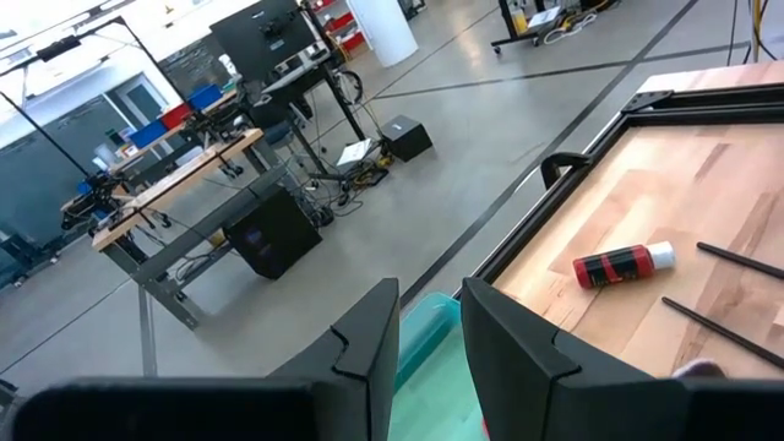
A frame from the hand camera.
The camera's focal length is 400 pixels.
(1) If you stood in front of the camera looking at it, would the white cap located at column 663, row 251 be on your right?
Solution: No
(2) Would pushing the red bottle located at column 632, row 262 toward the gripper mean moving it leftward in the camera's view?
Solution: Yes
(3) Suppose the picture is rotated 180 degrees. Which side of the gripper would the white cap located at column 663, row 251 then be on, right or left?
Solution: Left
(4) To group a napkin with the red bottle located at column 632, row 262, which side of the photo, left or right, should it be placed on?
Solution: Right
